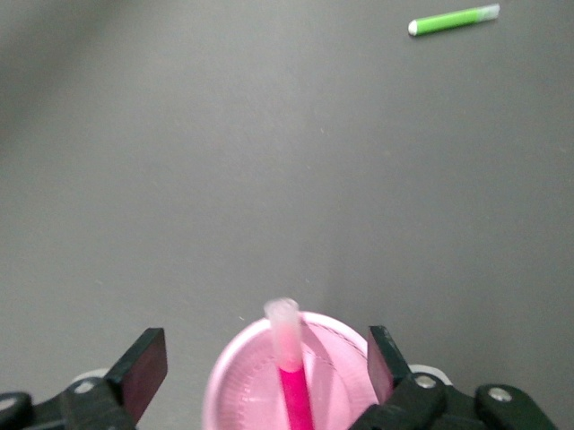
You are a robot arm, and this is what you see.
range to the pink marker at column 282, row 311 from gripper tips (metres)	0.021
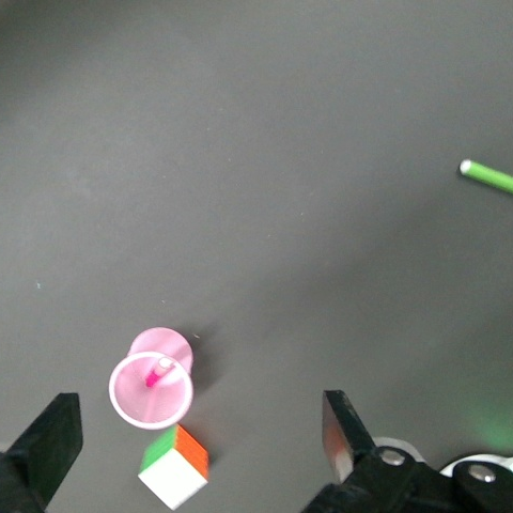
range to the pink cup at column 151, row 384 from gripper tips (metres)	0.380
